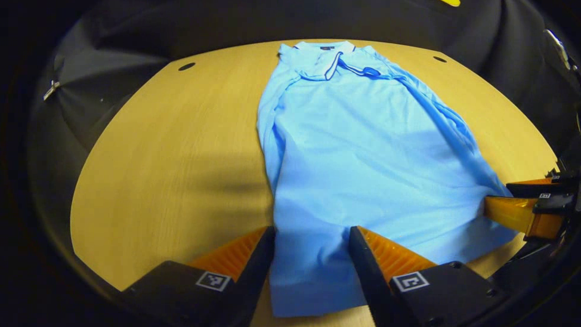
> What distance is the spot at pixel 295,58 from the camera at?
13.7in
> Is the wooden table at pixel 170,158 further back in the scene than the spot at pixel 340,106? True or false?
false
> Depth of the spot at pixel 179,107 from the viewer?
10.9in
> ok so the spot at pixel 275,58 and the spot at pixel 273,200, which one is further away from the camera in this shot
the spot at pixel 275,58
